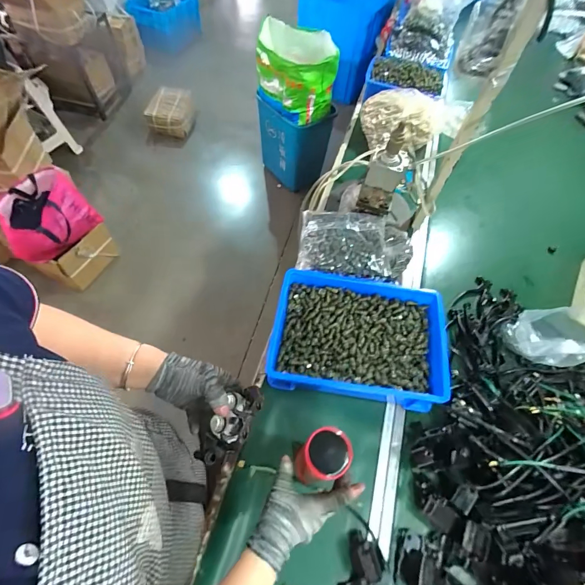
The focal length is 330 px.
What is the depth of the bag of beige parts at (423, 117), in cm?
109.6
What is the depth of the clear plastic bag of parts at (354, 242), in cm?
77.4
